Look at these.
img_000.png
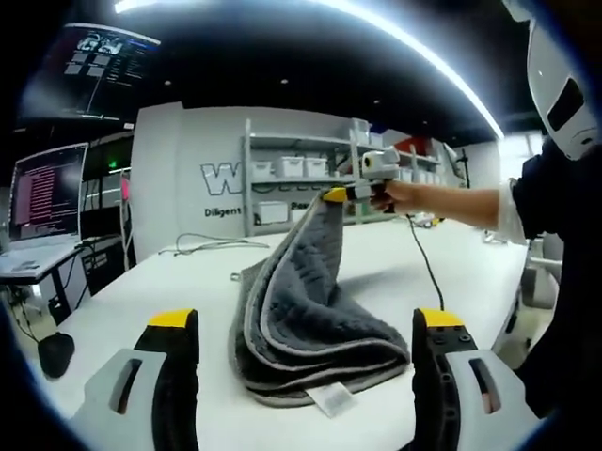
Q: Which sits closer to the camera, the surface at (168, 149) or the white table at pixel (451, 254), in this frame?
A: The white table at pixel (451, 254), I think.
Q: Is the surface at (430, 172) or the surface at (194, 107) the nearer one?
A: The closer one is the surface at (194, 107).
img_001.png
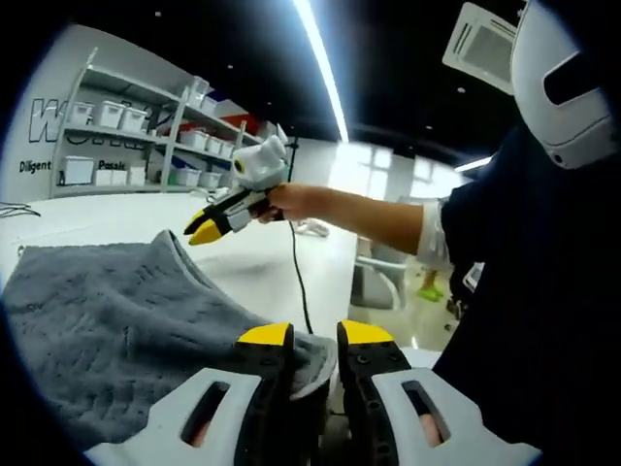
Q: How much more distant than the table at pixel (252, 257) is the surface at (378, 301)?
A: Roughly 49 centimetres farther from the camera.
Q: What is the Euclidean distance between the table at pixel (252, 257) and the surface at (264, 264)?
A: About 4 centimetres.
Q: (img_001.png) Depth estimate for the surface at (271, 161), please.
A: Looks like 30 centimetres.
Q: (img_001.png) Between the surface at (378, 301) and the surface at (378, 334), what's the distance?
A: I get 87 centimetres.
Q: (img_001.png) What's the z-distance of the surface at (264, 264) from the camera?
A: Maybe 36 centimetres.
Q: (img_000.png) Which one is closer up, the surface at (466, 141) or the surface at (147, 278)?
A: That would be the surface at (147, 278).
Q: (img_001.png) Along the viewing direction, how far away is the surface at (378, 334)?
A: The camera is 9 centimetres from the surface at (378, 334).
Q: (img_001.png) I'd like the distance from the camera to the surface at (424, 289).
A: Approximately 232 centimetres.
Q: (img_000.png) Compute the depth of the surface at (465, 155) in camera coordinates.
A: I'd estimate 162 centimetres.
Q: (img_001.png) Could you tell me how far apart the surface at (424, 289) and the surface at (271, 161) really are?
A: Roughly 265 centimetres in a straight line.
